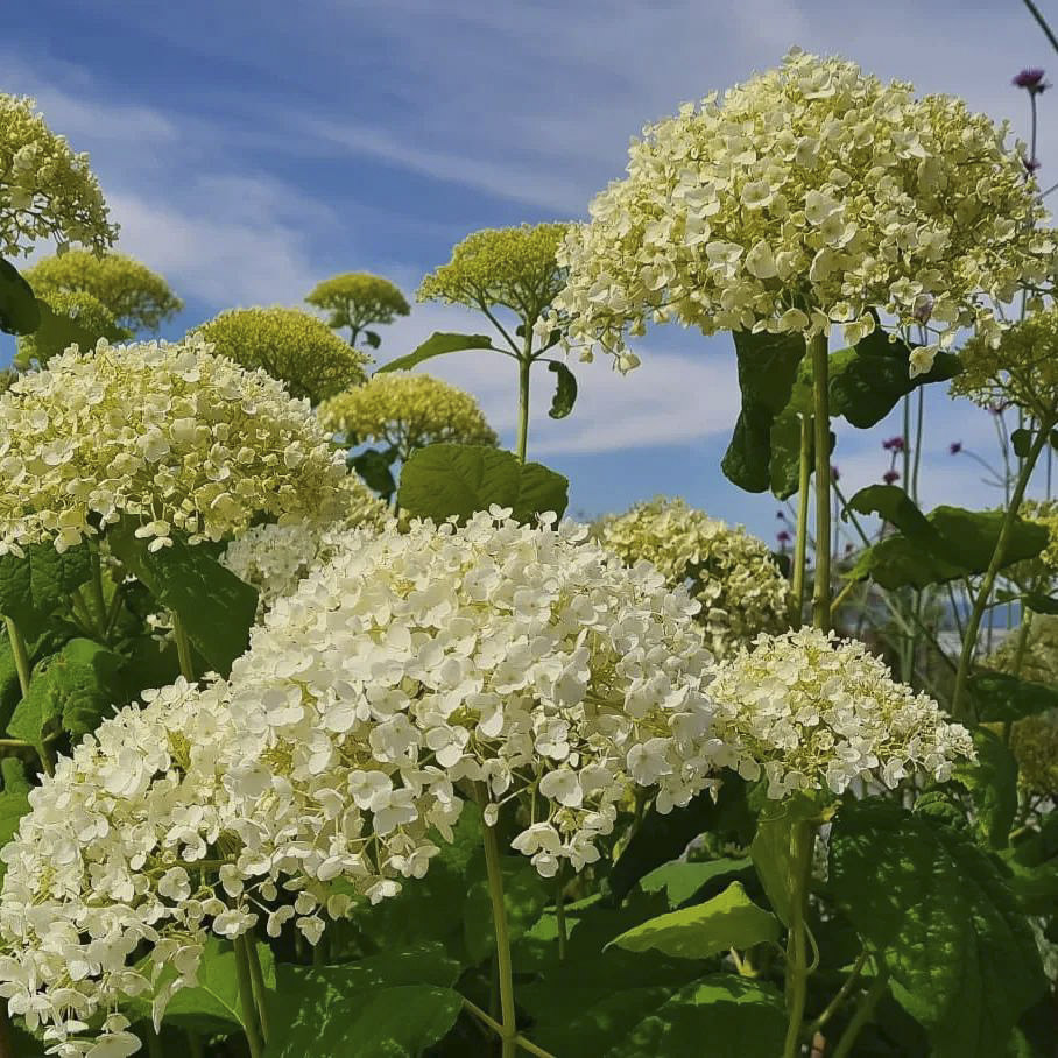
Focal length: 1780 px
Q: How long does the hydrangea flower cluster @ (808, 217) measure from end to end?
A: 7.8 inches
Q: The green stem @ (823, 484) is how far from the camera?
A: 30.9 inches
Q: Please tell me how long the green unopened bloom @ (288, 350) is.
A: 4.9 inches
